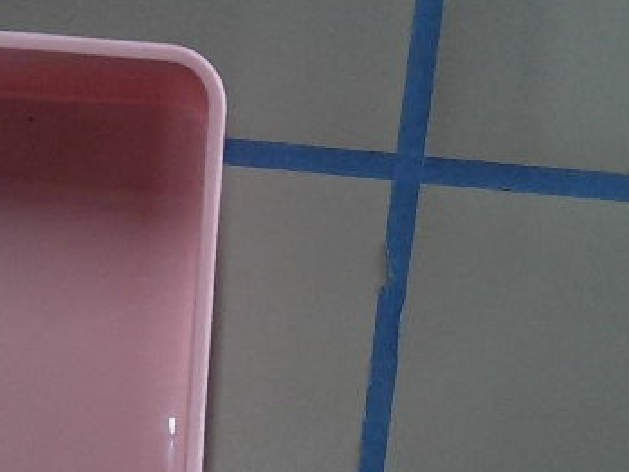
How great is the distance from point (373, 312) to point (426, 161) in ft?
0.198

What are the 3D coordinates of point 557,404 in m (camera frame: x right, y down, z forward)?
(0.092, 0.064, 0.331)

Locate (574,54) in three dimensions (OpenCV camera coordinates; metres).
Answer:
(0.093, -0.066, 0.316)

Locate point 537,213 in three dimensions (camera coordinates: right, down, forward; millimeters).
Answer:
(82, -8, 322)

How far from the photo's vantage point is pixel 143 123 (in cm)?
30.6

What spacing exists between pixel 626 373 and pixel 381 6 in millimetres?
166

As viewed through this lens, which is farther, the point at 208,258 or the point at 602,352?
the point at 602,352

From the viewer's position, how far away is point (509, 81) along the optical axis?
1.037ft

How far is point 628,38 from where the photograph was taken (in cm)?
31.7

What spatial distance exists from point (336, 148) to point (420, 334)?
78mm

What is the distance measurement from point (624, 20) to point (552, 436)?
0.157 metres

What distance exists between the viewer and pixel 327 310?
32.1cm

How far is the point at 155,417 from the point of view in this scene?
0.319 m

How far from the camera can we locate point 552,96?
318 millimetres

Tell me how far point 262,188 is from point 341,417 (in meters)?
0.094

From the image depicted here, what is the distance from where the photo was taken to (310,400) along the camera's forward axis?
0.324 metres

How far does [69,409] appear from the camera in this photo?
316 mm

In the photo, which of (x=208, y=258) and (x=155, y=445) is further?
(x=155, y=445)

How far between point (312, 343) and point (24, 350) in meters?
0.111

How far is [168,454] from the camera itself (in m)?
0.321
